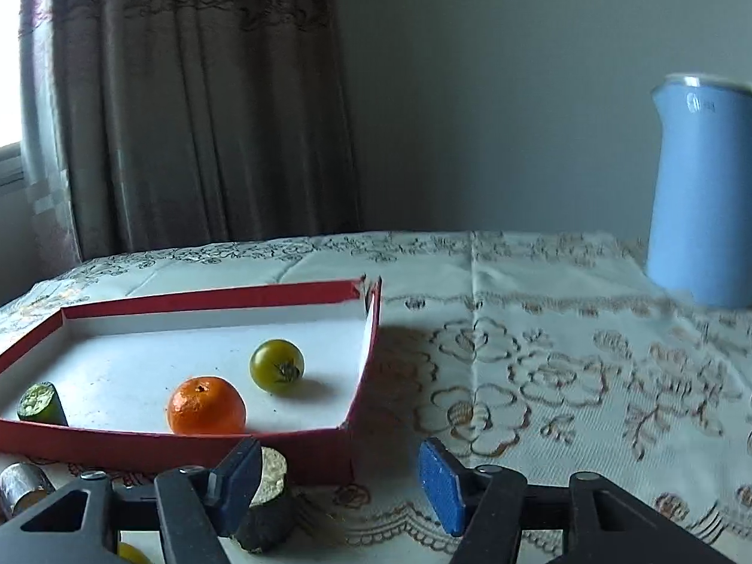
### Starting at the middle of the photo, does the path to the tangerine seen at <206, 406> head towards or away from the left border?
Towards

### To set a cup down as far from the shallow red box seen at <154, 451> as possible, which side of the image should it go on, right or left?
Right

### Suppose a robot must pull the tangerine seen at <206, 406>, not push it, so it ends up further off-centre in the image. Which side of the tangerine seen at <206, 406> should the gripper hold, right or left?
Left

